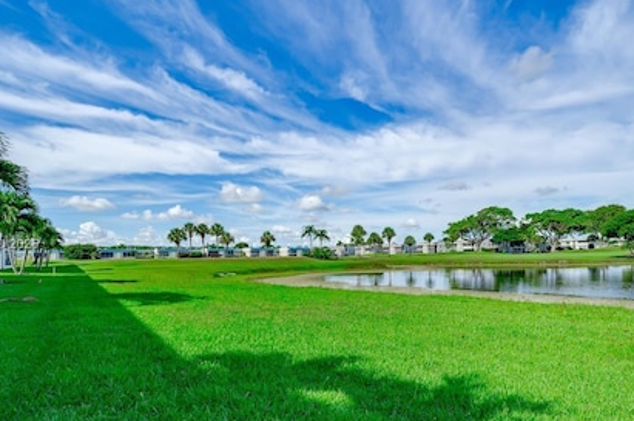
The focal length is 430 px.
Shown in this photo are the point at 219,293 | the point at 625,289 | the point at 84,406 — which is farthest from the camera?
the point at 625,289

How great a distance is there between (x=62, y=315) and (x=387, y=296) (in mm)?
9904

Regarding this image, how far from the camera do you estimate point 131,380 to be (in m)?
4.35

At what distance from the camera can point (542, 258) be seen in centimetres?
6177

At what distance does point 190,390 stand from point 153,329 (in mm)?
4177

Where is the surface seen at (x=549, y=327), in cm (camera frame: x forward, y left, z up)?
(788, -449, -228)

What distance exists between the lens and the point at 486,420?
321cm

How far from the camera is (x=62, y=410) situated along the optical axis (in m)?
3.44

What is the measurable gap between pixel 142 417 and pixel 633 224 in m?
76.1

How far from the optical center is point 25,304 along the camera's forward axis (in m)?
12.2

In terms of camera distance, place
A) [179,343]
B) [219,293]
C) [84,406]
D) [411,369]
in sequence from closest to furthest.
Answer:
1. [84,406]
2. [411,369]
3. [179,343]
4. [219,293]

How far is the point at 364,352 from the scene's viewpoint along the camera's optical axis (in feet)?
18.8

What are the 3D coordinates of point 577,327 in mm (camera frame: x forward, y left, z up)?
(7926, -5068, -2298)

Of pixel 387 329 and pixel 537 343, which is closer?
pixel 537 343

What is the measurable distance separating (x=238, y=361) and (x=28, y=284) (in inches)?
807

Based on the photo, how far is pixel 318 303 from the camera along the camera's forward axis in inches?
501

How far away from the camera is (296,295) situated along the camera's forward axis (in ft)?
50.3

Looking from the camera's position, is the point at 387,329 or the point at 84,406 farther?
the point at 387,329

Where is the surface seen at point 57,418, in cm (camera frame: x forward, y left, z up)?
(324, 198, -161)

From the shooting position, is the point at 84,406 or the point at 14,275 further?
the point at 14,275

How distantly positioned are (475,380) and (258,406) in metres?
2.33

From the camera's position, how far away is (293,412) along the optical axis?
3.36 m

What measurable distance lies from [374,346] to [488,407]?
276cm
